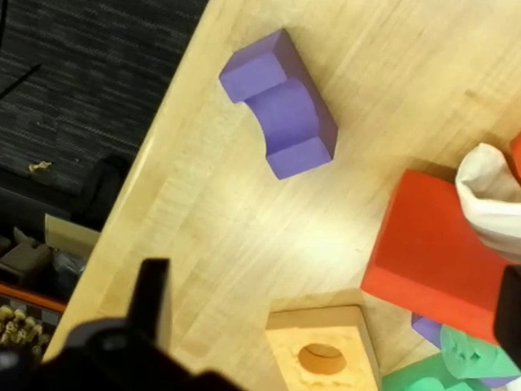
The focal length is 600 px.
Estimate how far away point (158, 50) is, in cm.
144.4
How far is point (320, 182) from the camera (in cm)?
41.0
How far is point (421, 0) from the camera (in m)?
0.328
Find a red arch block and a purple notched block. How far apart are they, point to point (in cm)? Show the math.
Red arch block: at (434, 270), depth ≈ 34.2 cm
Purple notched block: at (264, 78), depth ≈ 33.4 cm
Difference across the image ≈ 14.6 cm
Depth difference = 34.2 - 33.4 = 0.8 cm
Straight-line distance = √(difference across the image² + depth difference²) = √(14.6² + 0.8²) = 14.6 cm
